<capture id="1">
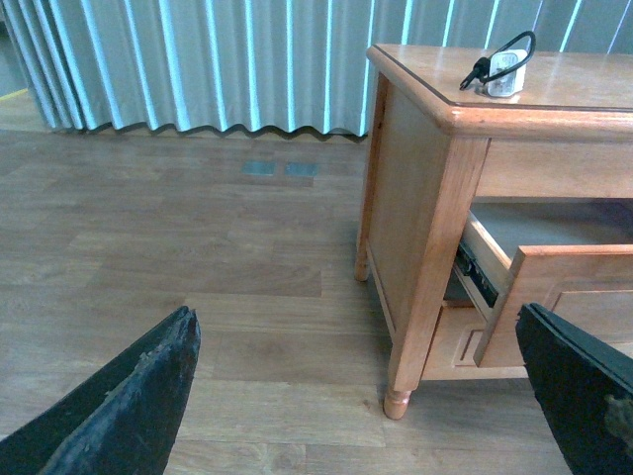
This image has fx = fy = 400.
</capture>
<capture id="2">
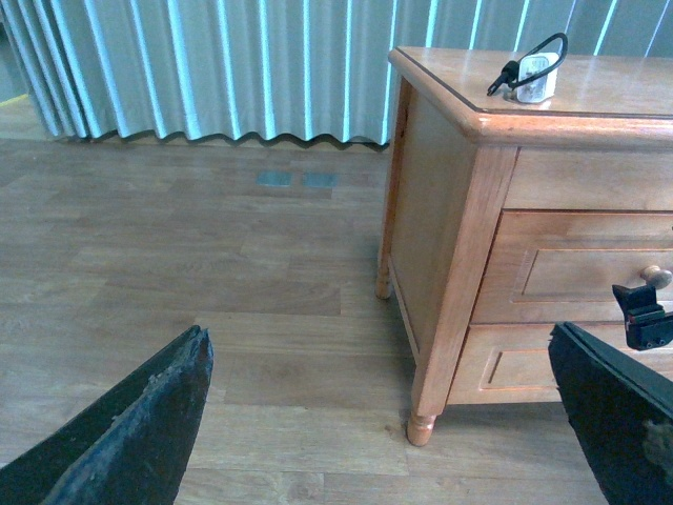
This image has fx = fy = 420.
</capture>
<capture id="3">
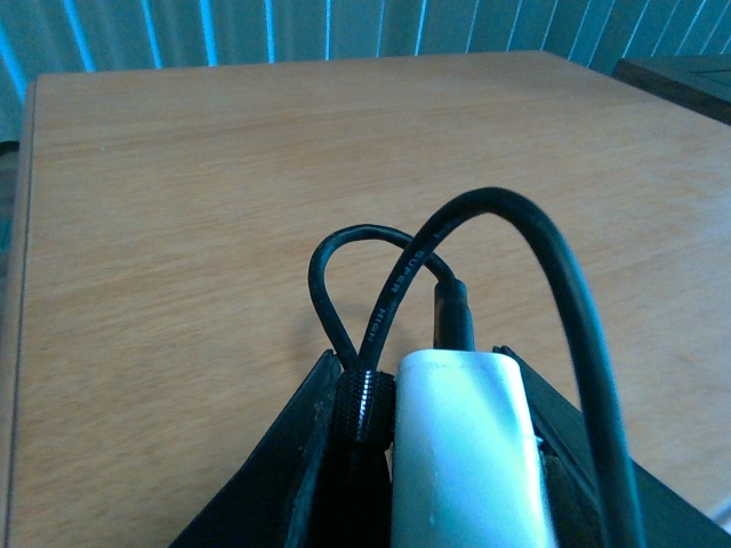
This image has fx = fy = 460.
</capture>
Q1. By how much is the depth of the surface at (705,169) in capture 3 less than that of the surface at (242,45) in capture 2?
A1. 1.38 m

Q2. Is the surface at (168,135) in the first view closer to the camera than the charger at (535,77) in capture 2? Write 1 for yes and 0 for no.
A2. 0

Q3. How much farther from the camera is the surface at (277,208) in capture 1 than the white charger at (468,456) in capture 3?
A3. 1.23 m

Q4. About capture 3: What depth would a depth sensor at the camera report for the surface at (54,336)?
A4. roughly 0.16 m

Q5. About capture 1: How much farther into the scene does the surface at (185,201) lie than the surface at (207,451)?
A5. roughly 0.71 m

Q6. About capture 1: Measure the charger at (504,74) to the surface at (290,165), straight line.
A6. roughly 1.31 m

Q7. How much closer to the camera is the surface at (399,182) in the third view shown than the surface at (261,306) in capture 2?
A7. 0.67 m

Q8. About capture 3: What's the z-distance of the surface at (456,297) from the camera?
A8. roughly 0.10 m

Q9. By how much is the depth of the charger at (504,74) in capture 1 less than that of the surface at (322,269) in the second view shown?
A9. 0.72 m

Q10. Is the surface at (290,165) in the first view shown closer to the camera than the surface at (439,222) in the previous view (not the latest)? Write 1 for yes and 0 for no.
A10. 0

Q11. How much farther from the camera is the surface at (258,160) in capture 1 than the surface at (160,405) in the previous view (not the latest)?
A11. 1.58 m

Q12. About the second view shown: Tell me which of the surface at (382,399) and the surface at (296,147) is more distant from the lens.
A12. the surface at (296,147)

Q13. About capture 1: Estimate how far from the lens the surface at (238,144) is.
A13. roughly 1.81 m

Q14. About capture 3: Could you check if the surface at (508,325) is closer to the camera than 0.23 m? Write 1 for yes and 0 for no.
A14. 1

